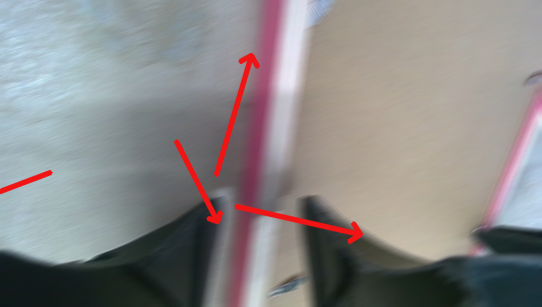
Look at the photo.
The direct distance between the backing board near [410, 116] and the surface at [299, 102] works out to 10 centimeters.
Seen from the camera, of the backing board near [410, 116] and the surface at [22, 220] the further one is the backing board near [410, 116].
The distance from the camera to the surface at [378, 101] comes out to 18 centimeters.
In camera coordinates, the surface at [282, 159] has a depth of 14 centimeters.
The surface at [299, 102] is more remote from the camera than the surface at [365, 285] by 10 centimeters.
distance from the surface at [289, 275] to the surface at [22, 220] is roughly 15 centimeters
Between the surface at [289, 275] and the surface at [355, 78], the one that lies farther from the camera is the surface at [289, 275].
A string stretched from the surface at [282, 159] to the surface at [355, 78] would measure 7 centimeters.
